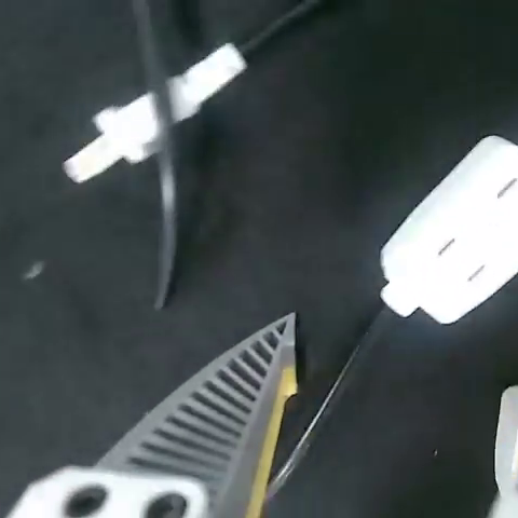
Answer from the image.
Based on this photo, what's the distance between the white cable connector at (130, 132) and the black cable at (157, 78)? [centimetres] 1.5 centimetres
